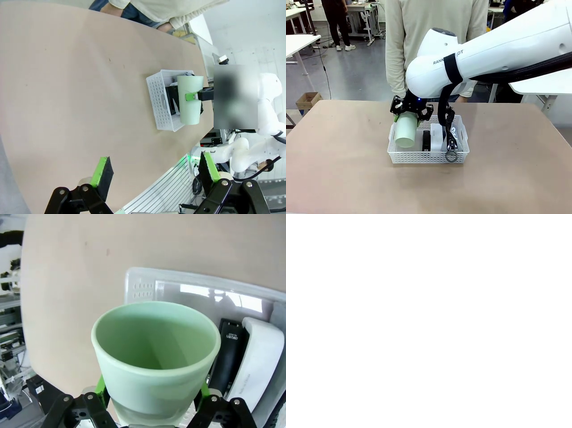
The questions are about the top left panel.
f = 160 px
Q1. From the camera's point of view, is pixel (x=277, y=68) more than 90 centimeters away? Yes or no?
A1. Yes

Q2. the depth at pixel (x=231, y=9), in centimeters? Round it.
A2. ~203 centimeters

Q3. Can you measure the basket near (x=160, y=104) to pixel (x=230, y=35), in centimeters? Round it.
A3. ~272 centimeters

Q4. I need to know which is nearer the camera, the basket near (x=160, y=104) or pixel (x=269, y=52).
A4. The basket near (x=160, y=104)

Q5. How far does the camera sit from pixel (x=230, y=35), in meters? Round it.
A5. ~2.38 meters

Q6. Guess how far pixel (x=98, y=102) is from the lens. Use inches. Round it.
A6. ~16 inches

